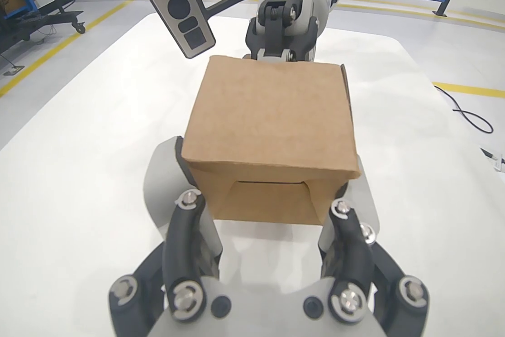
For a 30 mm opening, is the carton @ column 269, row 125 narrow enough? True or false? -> false
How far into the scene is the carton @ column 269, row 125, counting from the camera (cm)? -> It's roughly 10.3 cm from the lens.
